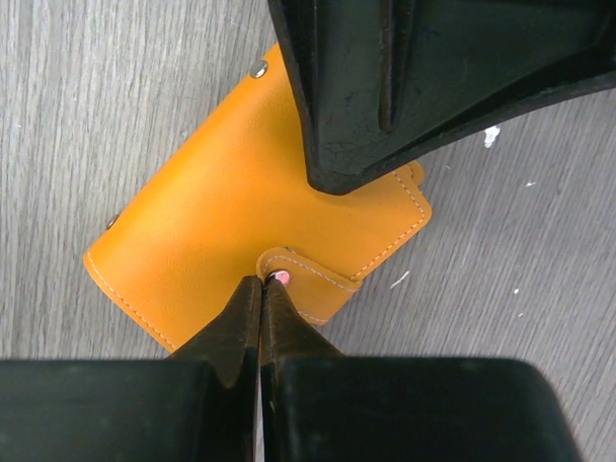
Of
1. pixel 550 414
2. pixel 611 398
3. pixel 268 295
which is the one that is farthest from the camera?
pixel 611 398

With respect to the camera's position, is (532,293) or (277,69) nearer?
(277,69)

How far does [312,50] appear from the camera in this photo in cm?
10.6

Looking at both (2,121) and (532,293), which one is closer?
(2,121)

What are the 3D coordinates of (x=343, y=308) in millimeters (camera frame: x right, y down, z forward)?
(14, 31, 180)

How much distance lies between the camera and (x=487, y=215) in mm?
178

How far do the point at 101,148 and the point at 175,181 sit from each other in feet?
0.117

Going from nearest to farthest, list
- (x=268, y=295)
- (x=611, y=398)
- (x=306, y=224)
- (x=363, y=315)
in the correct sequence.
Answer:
(x=268, y=295) → (x=306, y=224) → (x=363, y=315) → (x=611, y=398)

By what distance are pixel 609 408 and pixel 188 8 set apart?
247 mm

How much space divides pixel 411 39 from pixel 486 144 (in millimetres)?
87

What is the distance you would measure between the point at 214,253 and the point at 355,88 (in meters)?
0.069

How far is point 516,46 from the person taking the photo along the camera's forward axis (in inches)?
3.48

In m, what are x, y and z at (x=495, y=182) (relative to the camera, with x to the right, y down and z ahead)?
(0.071, -0.018, 0.174)

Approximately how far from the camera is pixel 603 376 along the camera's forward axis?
0.208 m

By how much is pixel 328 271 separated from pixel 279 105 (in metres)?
0.058

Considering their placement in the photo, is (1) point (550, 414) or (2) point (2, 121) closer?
(1) point (550, 414)

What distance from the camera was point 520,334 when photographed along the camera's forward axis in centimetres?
19.6

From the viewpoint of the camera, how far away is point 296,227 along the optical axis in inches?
5.84

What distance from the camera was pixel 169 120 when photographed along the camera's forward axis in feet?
0.490

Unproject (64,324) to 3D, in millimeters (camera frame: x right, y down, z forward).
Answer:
(-96, 37, 164)

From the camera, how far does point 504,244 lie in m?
0.182

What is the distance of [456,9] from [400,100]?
2.4 cm

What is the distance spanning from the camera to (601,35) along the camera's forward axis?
8.0 cm
